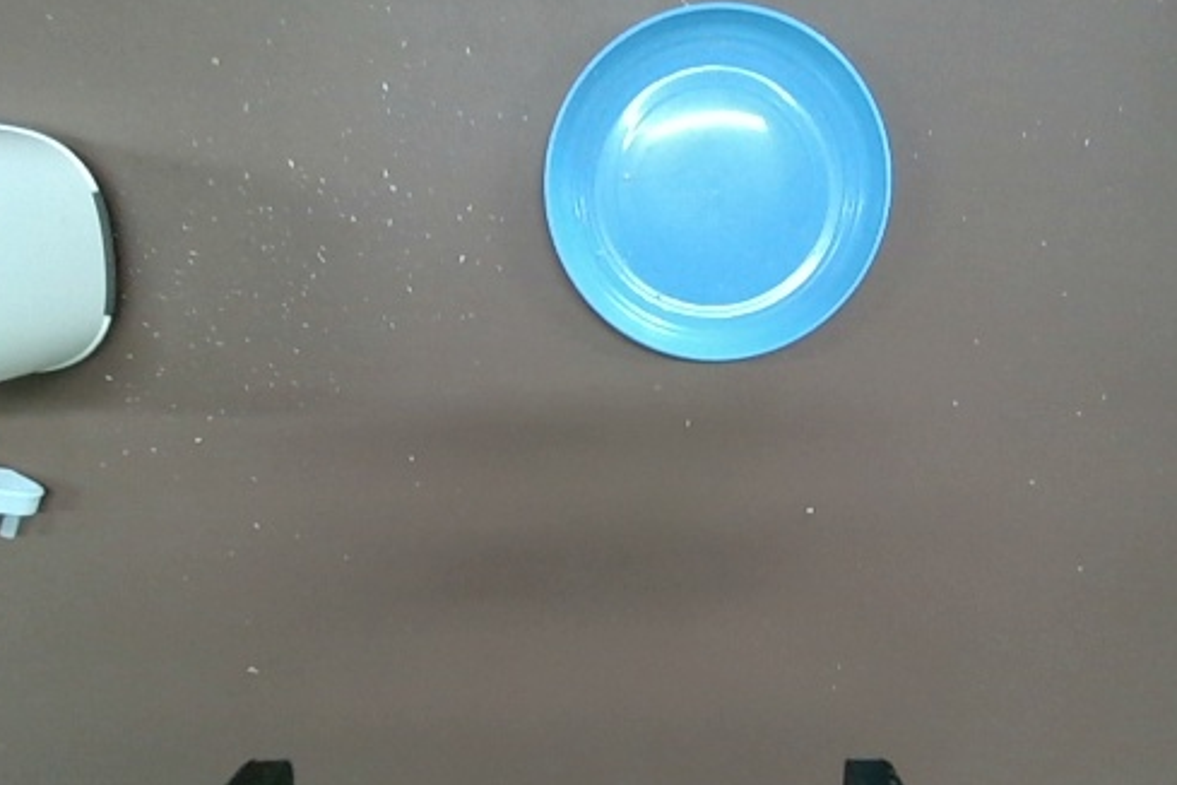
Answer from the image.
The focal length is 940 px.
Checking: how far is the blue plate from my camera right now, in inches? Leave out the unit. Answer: 22
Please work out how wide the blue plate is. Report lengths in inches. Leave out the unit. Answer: 8
